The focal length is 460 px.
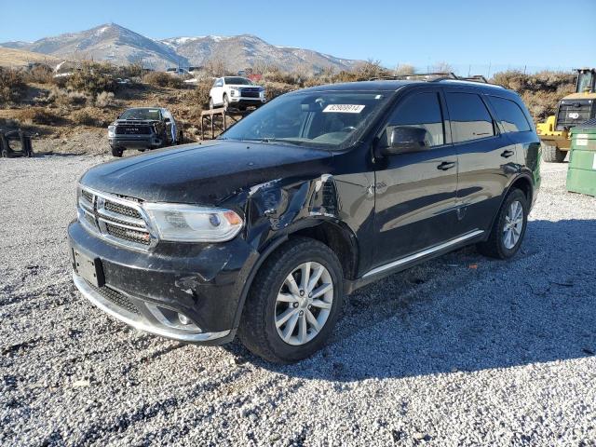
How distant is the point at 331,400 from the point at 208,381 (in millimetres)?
774

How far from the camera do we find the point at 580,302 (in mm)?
4133

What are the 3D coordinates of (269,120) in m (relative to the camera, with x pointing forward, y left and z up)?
(4.16, 0.26, 0.94)

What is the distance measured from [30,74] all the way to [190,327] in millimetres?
39573

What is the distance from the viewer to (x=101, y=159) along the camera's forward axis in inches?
640

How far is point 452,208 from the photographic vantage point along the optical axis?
4.14m

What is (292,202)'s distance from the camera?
2.83m

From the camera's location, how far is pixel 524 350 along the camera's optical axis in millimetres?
3285

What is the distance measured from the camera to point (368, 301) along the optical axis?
4.06 metres

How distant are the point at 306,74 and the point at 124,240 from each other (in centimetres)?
4383

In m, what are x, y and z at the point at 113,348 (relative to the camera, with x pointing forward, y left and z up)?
(3.15, 1.28, -0.86)

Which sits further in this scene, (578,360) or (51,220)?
(51,220)

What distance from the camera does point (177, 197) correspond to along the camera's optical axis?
256cm

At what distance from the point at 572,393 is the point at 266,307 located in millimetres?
1939

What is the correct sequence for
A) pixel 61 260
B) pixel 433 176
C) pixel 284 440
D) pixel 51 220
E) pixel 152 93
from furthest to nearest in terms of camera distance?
1. pixel 152 93
2. pixel 51 220
3. pixel 61 260
4. pixel 433 176
5. pixel 284 440

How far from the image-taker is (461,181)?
13.8 feet

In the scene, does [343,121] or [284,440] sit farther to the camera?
[343,121]

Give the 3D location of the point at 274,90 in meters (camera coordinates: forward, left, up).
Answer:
(35.03, 1.82, 10.17)

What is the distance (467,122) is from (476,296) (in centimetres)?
166

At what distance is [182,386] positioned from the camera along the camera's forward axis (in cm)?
277

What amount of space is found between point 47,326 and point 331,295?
7.04ft

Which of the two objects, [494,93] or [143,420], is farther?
[494,93]

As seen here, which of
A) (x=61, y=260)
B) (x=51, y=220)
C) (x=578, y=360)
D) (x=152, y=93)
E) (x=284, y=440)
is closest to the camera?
(x=284, y=440)
